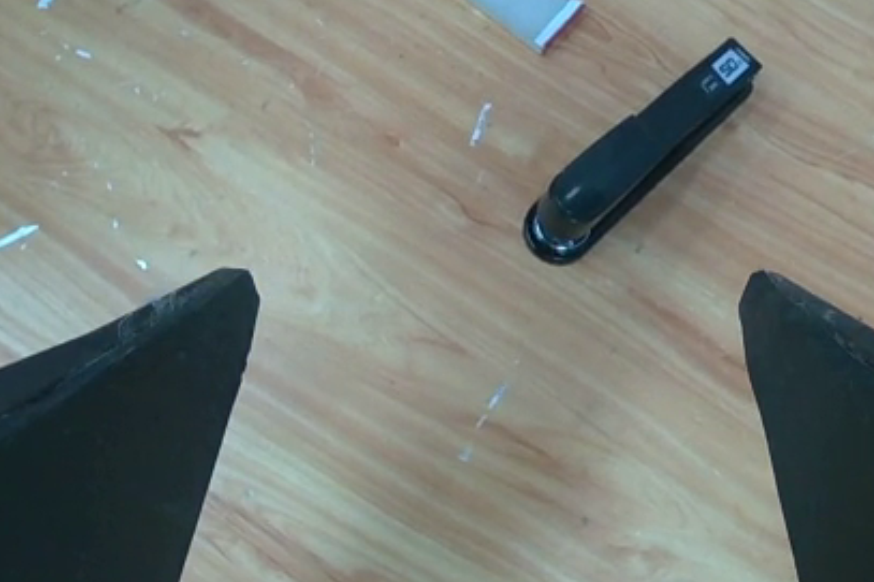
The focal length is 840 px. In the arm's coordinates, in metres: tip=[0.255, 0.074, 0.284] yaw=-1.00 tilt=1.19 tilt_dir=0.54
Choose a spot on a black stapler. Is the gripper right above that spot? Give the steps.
Black stapler: at (625, 164)
Spot straight below the gripper: (477, 403)
Error right in the picture ≈ 0.066 m
Error up in the picture ≈ 0.105 m
Picture right, in the arm's axes = (cos(yaw), sin(yaw)) = (cos(-1.00), sin(-1.00)) = (0.540, -0.841)
Picture up, in the arm's axes = (-sin(yaw), cos(yaw)) = (0.841, 0.540)
Move = error right · picture right + error up · picture up = 0.066 · (0.540, -0.841) + 0.105 · (0.841, 0.540) = (0.124, 0.001) m
New position = tip + move = (0.255, 0.074) + (0.124, 0.001) = (0.379, 0.075) m
Length of the move = √(0.124² + 0.001²) = 0.124 m
Lined up (within 0.02 m)? 0.124 ≥ 0.02, so no
